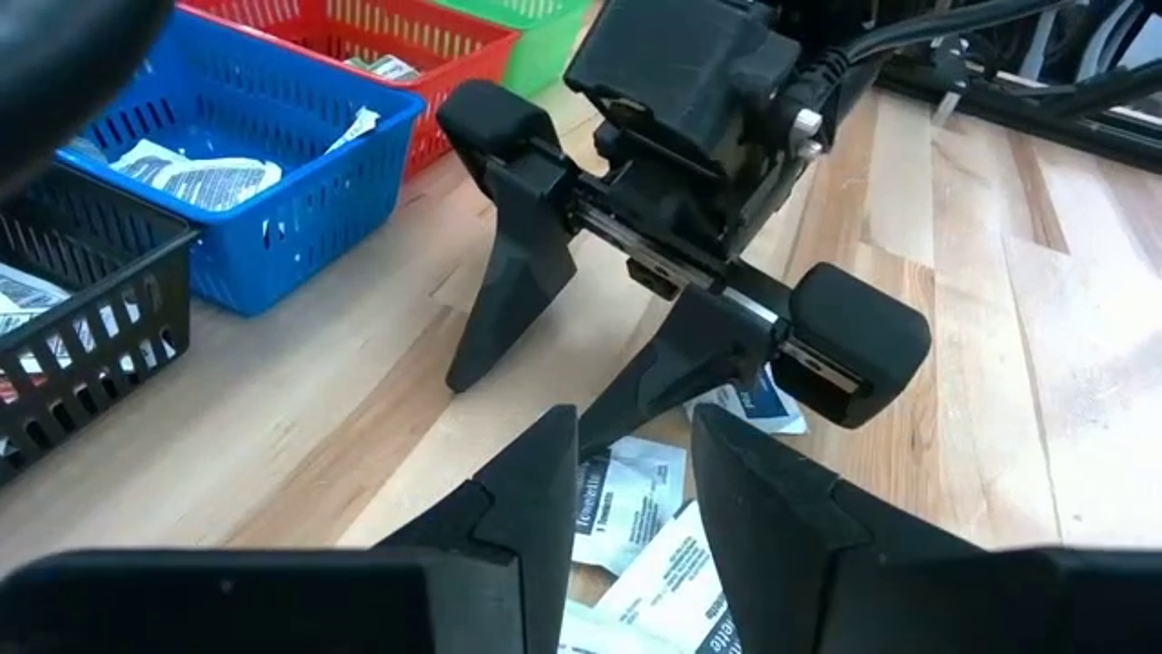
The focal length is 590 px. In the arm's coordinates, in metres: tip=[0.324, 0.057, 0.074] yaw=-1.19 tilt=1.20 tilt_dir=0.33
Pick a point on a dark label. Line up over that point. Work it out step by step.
Dark label: pixel (594, 469)
Where the gripper would land: (583, 622)
Error right in the picture ≈ 0.003 m
Error up in the picture ≈ 0.051 m
Picture right, in the arm's axes = (cos(yaw), sin(yaw)) = (cos(-1.19), sin(-1.19)) = (0.372, -0.928)
Picture up, in the arm's axes = (-sin(yaw), cos(yaw)) = (0.928, 0.372)
Move = error right · picture right + error up · picture up = 0.003 · (0.372, -0.928) + 0.051 · (0.928, 0.372) = (0.048, 0.016) m
New position = tip + move = (0.324, 0.057) + (0.048, 0.016) = (0.372, 0.073) m
Length of the move = √(0.048² + 0.016²) = 0.051 m
Already lined up (within 0.02 m)? 0.051 ≥ 0.02, so no
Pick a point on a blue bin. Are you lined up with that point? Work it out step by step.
Blue bin: pixel (231, 97)
Where the gripper would land: (583, 622)
Error right in the picture ≈ -0.181 m
Error up in the picture ≈ 0.222 m
Picture right, in the arm's axes = (cos(yaw), sin(yaw)) = (cos(-1.19), sin(-1.19)) = (0.372, -0.928)
Picture up, in the arm's axes = (-sin(yaw), cos(yaw)) = (0.928, 0.372)
Move = error right · picture right + error up · picture up = -0.181 · (0.372, -0.928) + 0.222 · (0.928, 0.372) = (0.139, 0.251) m
New position = tip + move = (0.324, 0.057) + (0.139, 0.251) = (0.463, 0.308) m
Length of the move = √(0.139² + 0.251²) = 0.287 m
Lined up (within 0.02 m)? 0.287 ≥ 0.02, so no
